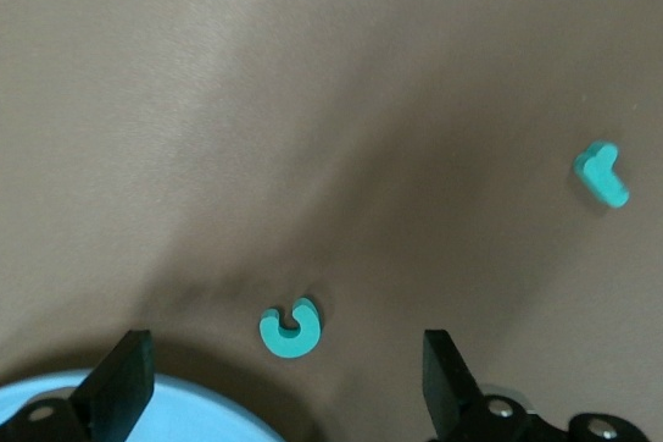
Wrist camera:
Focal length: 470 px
<question>Alignment to the blue plate at (188,427), two components please: lateral and vertical.</question>
<answer>4.5 centimetres left, 5.3 centimetres down</answer>
<question>Give the depth of the blue plate at (188,427) relative to the camera.</question>
<answer>roughly 19.9 centimetres</answer>
